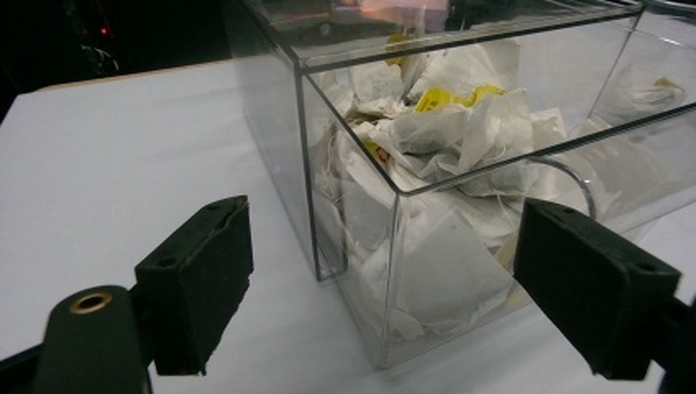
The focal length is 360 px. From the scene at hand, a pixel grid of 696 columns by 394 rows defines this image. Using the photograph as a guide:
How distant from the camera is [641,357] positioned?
6.6 centimetres

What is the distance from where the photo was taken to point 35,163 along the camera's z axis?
0.849 ft

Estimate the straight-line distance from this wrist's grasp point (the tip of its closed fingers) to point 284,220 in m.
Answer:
0.11

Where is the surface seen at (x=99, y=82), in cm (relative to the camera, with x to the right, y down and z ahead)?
(-25.2, -11.6, 35.7)

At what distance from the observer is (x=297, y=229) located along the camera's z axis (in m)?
0.21

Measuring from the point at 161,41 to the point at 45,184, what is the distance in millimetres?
1649

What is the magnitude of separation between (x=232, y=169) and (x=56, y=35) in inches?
47.66

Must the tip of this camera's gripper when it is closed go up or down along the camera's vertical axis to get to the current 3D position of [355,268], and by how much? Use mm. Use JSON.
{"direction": "down", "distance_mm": 19}

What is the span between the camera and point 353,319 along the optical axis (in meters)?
0.17

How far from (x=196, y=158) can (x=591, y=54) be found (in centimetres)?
24.9

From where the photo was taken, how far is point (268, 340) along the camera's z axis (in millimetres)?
161

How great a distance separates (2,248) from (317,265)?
184 millimetres

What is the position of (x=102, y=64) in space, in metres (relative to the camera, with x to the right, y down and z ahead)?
(-0.986, -0.532, 1.418)

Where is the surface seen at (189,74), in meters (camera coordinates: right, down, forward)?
(-0.164, -0.127, 0.367)

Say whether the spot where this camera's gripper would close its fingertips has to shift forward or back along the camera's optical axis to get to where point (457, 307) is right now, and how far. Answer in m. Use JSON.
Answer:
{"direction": "forward", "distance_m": 0.022}

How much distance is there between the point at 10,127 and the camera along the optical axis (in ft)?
0.97

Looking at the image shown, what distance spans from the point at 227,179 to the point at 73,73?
1.24 m

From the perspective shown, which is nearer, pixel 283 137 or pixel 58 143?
pixel 283 137

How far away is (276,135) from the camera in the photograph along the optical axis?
0.578 feet

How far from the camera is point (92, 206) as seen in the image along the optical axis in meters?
0.23

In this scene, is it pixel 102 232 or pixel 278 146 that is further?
pixel 102 232

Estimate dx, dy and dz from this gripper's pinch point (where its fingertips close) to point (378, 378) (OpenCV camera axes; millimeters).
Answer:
(3, 68, 35)

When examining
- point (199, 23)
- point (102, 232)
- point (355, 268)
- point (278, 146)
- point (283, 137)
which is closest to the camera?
point (355, 268)

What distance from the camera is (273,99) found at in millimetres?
156

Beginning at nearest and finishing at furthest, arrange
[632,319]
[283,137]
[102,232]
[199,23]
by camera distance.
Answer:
[632,319] < [283,137] < [102,232] < [199,23]

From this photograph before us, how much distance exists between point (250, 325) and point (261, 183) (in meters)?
0.10

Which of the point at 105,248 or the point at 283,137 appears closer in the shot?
the point at 283,137
